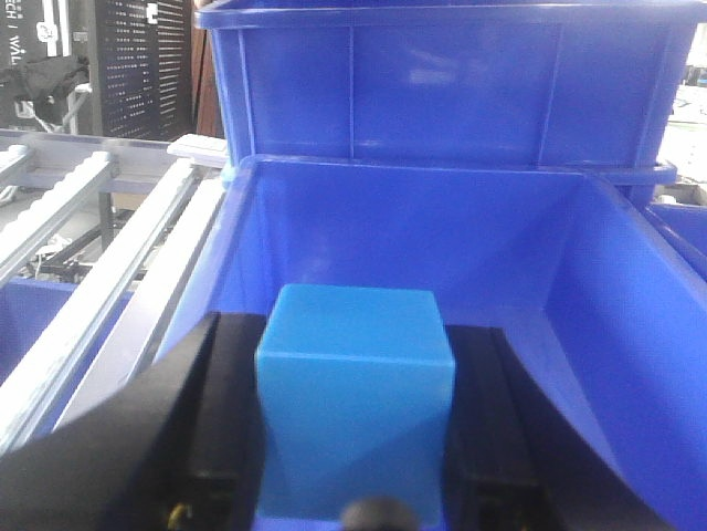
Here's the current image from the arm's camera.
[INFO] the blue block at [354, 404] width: 3.3 centimetres
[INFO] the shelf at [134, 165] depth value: 97.6 centimetres
